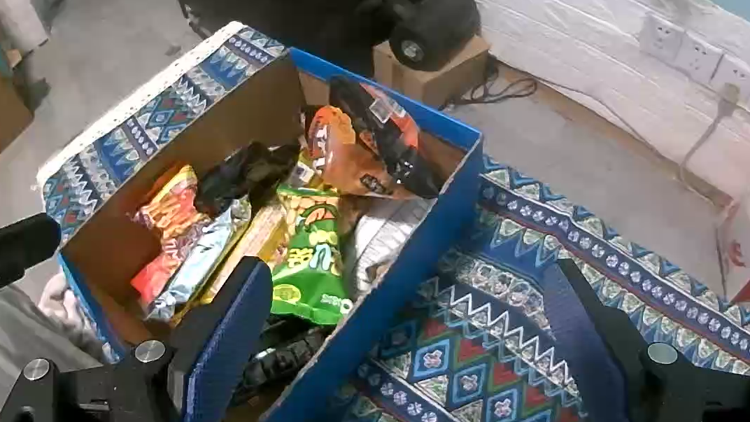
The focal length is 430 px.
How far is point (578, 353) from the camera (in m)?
0.086
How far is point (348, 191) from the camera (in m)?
0.321
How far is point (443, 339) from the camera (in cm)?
32.6
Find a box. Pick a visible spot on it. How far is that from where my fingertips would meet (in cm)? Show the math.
Where the fingertips would meet: at (412, 273), depth: about 12.9 cm
Box: at (463, 73), depth: about 100.6 cm
Ahead = object depth - fingertip depth = 100.6 - 12.9 = 87.7 cm
Right of the fingertips: about 12.8 cm
Down from the fingertips: about -22.8 cm
Total distance = sqrt(ahead^2 + right^2 + down^2) = sqrt(87.7^2 + 12.8^2 + (-22.8)^2) = 91.5 cm
